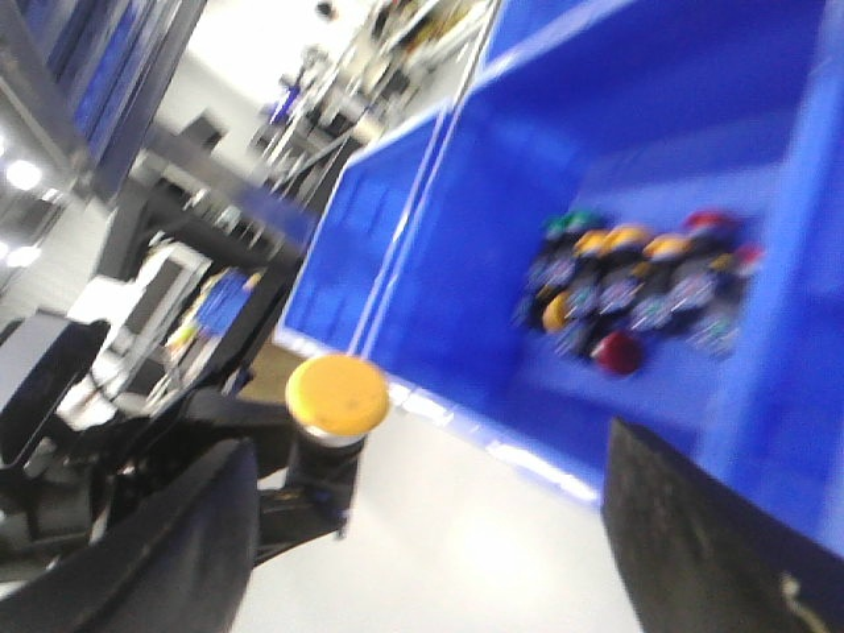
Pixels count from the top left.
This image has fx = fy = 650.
Looking at the image, is the yellow button seen at [338, 396] situated on the gripper's left or right?
Answer: left
Forward distance along the approach axis, fingertips to the yellow button seen at [338, 396], in inches?
Answer: 4.6
